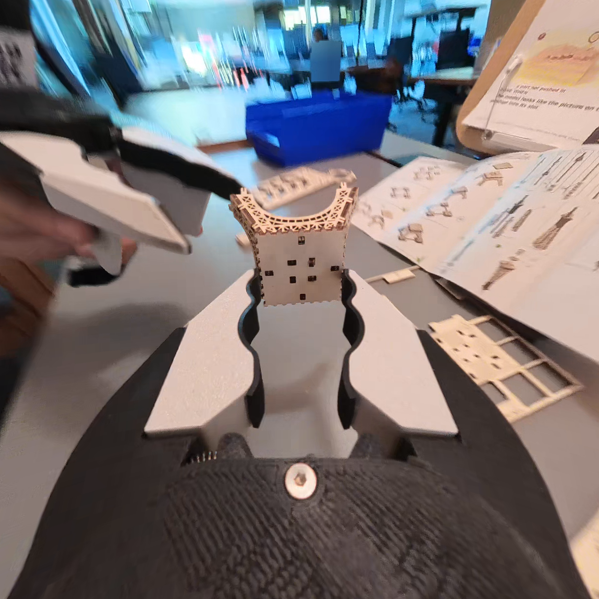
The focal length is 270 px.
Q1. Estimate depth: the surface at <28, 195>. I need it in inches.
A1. about 5.8 inches

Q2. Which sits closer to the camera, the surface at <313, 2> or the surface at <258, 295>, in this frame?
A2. the surface at <258, 295>

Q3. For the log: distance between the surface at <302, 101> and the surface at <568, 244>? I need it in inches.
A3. about 27.8 inches

